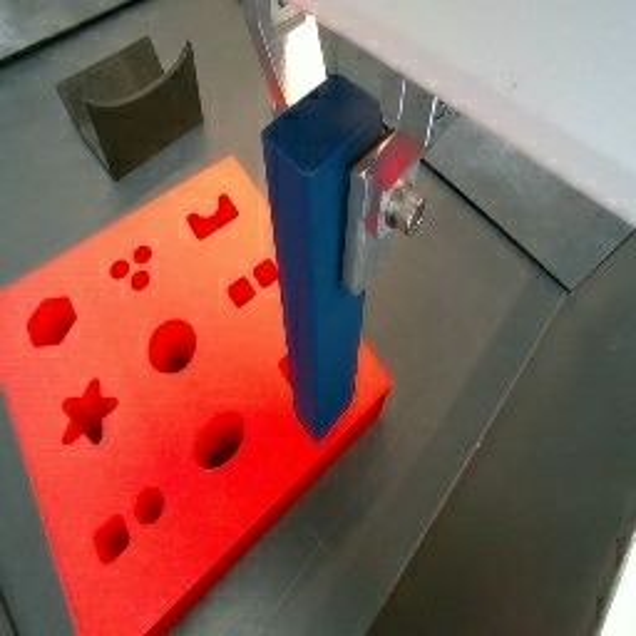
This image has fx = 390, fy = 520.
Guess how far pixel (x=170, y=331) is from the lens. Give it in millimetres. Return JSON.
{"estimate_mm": 309}
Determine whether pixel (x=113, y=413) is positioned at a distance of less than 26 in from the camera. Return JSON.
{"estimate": true}
